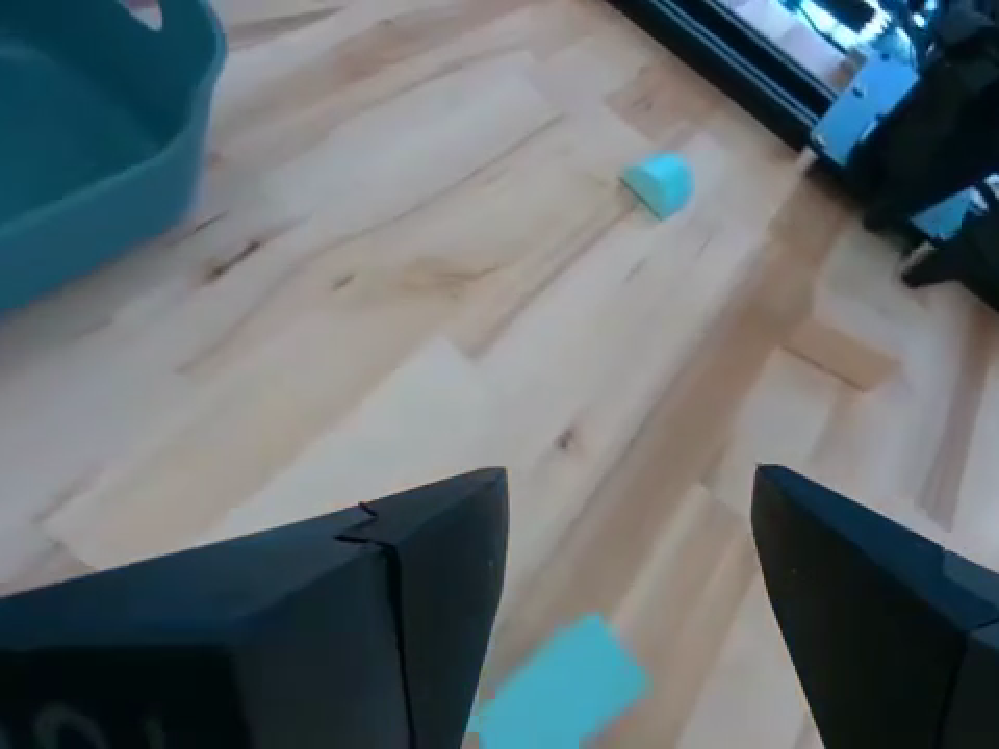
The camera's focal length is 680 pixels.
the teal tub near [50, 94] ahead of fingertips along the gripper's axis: 20.4 centimetres
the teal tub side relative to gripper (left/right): left
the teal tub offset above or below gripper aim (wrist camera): up 7.3 centimetres
